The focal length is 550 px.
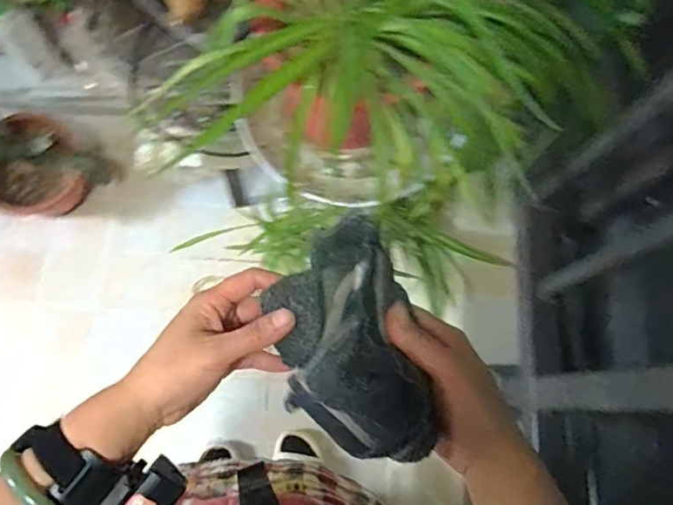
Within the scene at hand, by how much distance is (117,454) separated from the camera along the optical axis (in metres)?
0.36

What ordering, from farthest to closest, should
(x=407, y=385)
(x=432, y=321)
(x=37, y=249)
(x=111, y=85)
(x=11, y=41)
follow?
1. (x=37, y=249)
2. (x=11, y=41)
3. (x=111, y=85)
4. (x=432, y=321)
5. (x=407, y=385)

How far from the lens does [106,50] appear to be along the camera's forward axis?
943 millimetres

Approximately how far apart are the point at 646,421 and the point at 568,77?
448mm

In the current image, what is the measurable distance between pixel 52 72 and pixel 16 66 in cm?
8.4

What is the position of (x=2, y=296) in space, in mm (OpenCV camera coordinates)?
(-915, 120, 1479)

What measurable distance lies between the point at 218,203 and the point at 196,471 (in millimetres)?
855

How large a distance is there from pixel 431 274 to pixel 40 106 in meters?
1.21

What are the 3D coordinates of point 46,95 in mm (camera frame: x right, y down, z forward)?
(-773, -419, 1446)

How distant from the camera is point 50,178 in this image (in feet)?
4.46

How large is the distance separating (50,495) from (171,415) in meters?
0.09

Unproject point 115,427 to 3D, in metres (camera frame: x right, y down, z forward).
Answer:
(-0.144, 0.113, 0.354)

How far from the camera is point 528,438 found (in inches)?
27.04

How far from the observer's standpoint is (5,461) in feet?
1.14

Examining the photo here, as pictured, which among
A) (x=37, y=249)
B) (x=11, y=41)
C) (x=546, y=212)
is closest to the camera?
(x=546, y=212)

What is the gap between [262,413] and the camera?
1407 mm

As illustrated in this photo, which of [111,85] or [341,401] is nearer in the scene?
[341,401]

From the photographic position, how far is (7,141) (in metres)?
1.23

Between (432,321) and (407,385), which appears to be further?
(432,321)

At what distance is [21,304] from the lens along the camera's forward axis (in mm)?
1492

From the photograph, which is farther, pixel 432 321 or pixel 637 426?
pixel 637 426

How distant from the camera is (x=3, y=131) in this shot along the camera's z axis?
123.3 cm

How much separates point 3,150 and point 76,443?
114.0 centimetres
